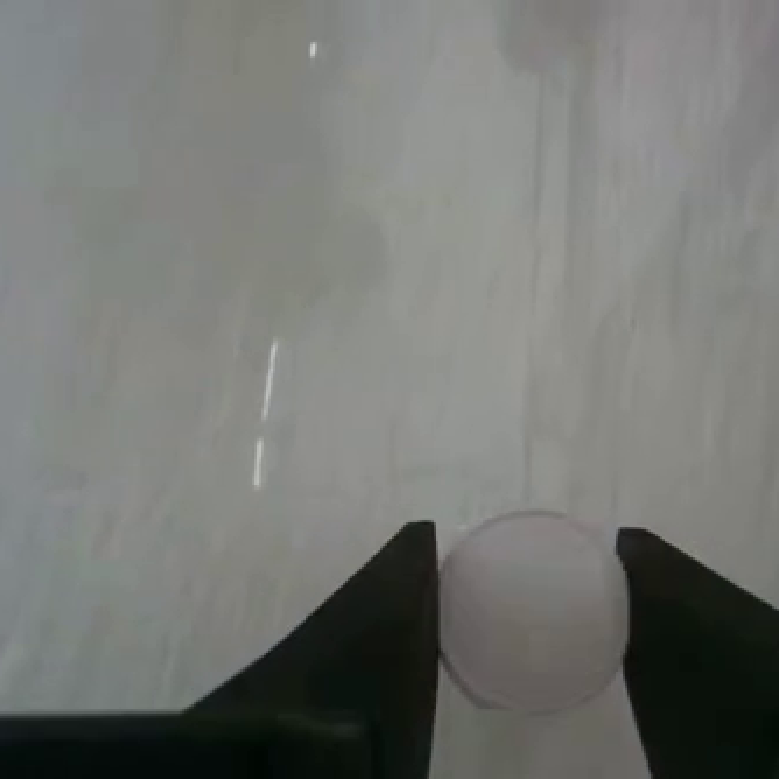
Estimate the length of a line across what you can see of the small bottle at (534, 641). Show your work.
Real span ≈ 2.5 cm
Edges: (534, 509), (534, 714)
Span in pixels = 714 - 509 = 205 px
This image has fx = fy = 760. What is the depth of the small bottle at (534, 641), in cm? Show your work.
Depth = focal length × real span / span in pixels = 760 × 2.5 / 205 = 9.3 cm
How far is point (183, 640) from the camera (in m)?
0.157
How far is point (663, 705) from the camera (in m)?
0.086
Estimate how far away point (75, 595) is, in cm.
15.7
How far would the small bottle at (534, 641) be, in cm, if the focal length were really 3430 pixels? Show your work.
Depth = focal length × real span / span in pixels = 3430 × 2.5 / 205 = 41.8 cm
